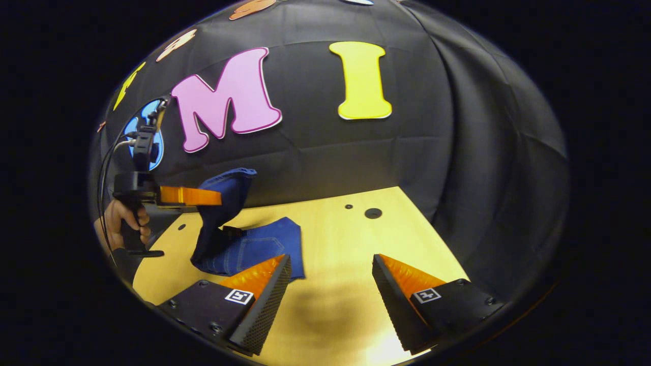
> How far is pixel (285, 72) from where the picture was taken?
32.6cm
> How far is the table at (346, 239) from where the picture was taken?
38.2cm
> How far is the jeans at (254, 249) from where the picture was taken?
35.0cm
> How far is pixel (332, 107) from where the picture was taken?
39.3cm
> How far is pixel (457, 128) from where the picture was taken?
42.4cm
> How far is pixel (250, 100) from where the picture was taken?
35.5cm
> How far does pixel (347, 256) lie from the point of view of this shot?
33.0cm
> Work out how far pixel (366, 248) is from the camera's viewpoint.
34.3cm
